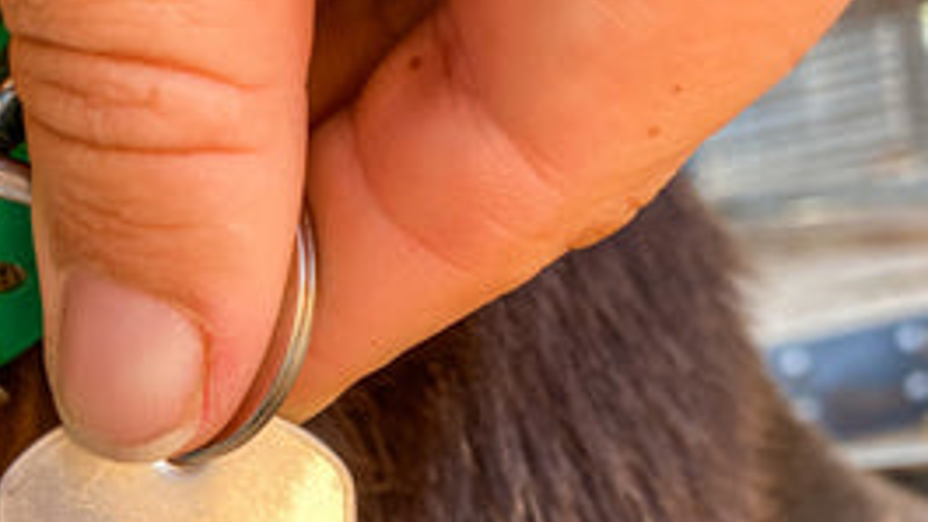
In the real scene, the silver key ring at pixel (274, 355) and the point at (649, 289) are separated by 10.0 cm, point to point.
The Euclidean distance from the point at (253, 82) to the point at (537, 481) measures 10.7 cm.
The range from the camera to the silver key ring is 23.4 cm.
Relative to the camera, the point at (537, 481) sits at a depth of 31.2 cm.
